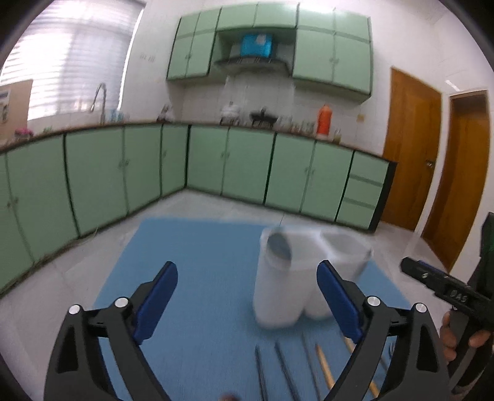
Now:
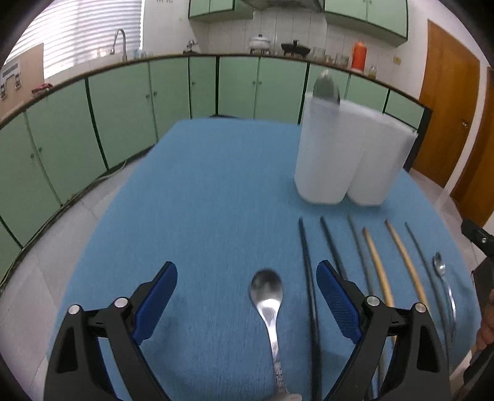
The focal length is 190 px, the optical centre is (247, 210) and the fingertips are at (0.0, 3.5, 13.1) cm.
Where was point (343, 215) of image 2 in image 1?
[297, 334]
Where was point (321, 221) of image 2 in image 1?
[275, 346]
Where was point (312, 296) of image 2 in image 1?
out of view
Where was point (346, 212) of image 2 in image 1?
[300, 331]
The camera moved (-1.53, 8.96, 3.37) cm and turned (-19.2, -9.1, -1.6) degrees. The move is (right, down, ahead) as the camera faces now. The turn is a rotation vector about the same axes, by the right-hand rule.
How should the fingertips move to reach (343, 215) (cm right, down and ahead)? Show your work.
In image 1: (297, 334)
Lens distortion: too large to triangulate
Estimated depth ≈ 20.9 cm
Right of the camera ≈ 11.7 cm
Down from the camera ≈ 0.6 cm
Offset = (right, down, depth) - fingertips = (11.7, 0.6, 20.9) - (0.0, 3.5, 13.1) = (11.7, -2.9, 7.8) cm
Between the fingers? no
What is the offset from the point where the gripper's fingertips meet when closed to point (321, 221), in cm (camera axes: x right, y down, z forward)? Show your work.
In image 1: (275, 346)
Lens distortion: too large to triangulate
Estimated depth ≈ 19.8 cm
Right of the camera ≈ 8.2 cm
Down from the camera ≈ 1.1 cm
Offset = (right, down, depth) - fingertips = (8.2, 1.1, 19.8) - (0.0, 3.5, 13.1) = (8.2, -2.4, 6.7) cm
Between the fingers? no
